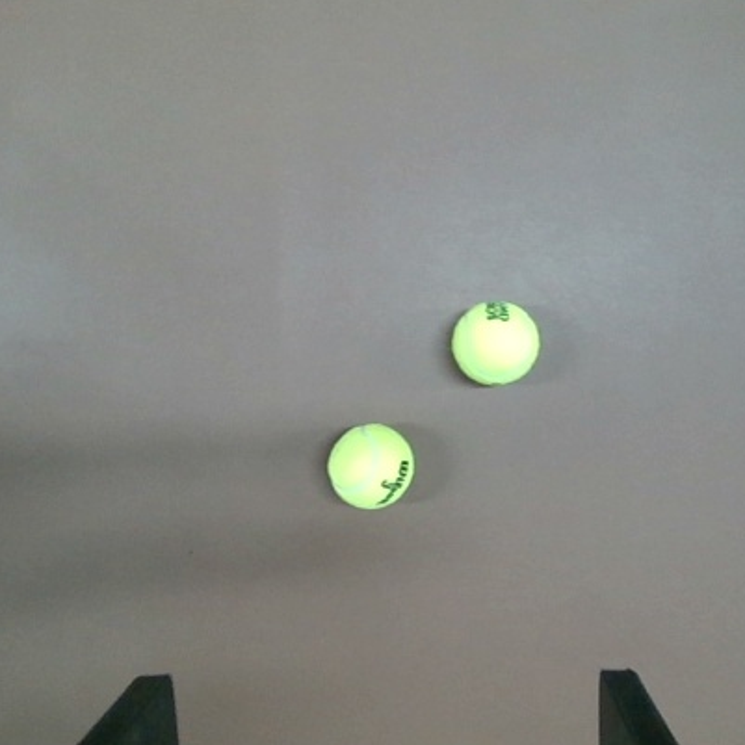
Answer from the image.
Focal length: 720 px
Question: Is the tennis ball at pixel (370,461) small enough across to fit a 0.042 m opening?
Options: No | Yes
Answer: No

Question: I want to know how far the tennis ball at pixel (370,461) is from the camera.
Options: 0.192 m | 0.326 m | 0.554 m
Answer: 0.554 m

